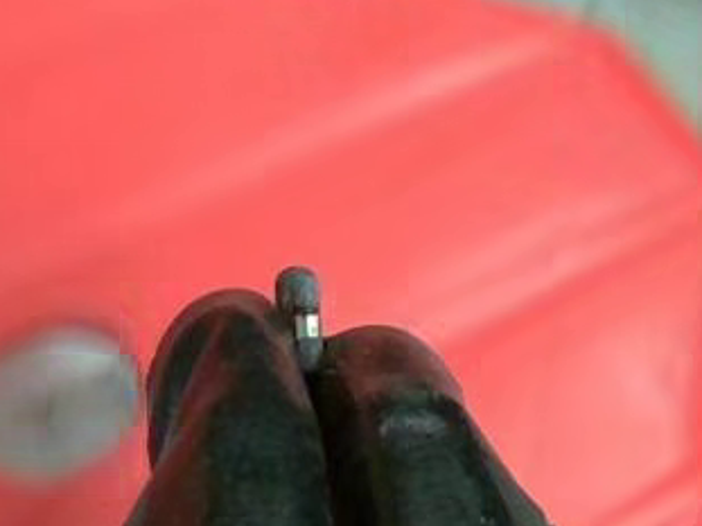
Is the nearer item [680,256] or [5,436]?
[5,436]

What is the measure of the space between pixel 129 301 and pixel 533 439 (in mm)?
80

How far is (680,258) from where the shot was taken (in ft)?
0.67

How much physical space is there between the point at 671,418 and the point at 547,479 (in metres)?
0.03

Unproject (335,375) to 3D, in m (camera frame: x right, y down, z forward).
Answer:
(-0.002, 0.010, 0.082)

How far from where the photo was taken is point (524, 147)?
0.21 metres

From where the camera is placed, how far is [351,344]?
9.1 cm

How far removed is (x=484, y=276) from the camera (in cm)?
18.9

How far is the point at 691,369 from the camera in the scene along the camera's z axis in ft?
0.62

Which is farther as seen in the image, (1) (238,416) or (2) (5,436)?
(2) (5,436)

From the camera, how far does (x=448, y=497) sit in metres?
0.06

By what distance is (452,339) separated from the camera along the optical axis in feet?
0.59

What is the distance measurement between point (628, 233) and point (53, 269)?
4.75 inches

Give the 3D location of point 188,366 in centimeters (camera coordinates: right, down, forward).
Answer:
(-1.6, 1.0, 8.7)

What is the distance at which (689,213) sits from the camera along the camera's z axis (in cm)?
21.0

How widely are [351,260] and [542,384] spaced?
44 millimetres

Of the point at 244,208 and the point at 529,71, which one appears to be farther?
the point at 529,71

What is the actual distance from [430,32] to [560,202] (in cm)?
5.0

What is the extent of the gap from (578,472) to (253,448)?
0.12 m

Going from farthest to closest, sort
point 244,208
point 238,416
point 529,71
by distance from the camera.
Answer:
point 529,71 → point 244,208 → point 238,416

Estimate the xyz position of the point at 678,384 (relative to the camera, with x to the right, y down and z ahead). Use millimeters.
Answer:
(64, 24, 187)

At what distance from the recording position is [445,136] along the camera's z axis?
0.20 m

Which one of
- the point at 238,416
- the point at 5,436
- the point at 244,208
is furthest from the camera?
the point at 244,208
